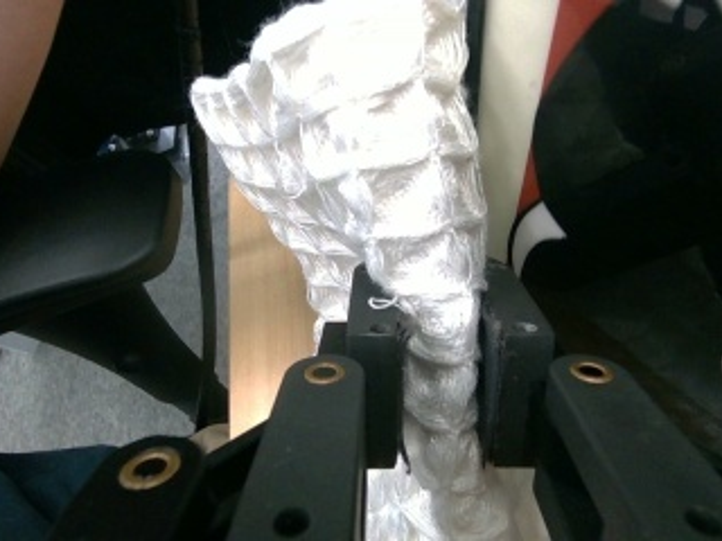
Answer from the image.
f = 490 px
Operator: is the spot at <298, 318> behind the spot at <341, 185> depth-wise
Robot: yep
Operator: Is it the spot at <553, 359> or the spot at <28, 359> that's closer to the camera?
Robot: spot at <553, 359>
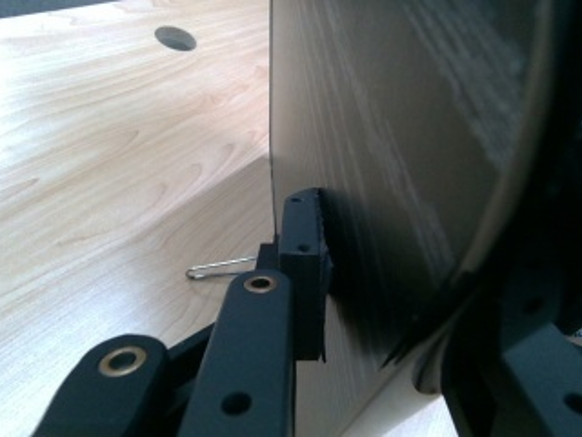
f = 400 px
Operator: is the spot at <213, 132> behind the spot at <0, 177> depth-wise
Robot: yep
Operator: Is it the spot at <173, 22> or the spot at <288, 213> that's closer to the camera?
Robot: spot at <288, 213>
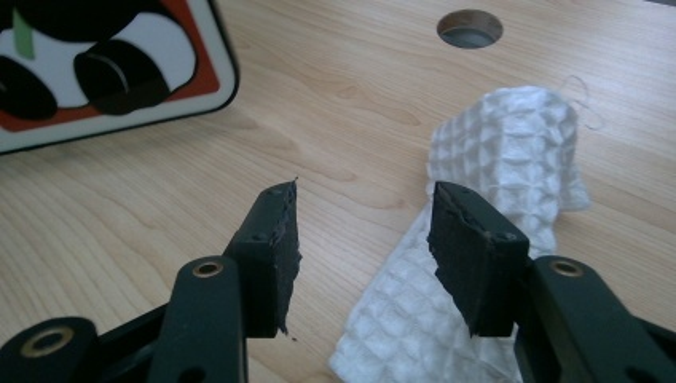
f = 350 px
Operator: is the cloth seen at <514, 158> behind the spot at <386, 192> depth-wise
Robot: nope
Operator: Is it the spot at <47, 256> or the spot at <648, 203> that's closer to the camera?
Robot: spot at <648, 203>
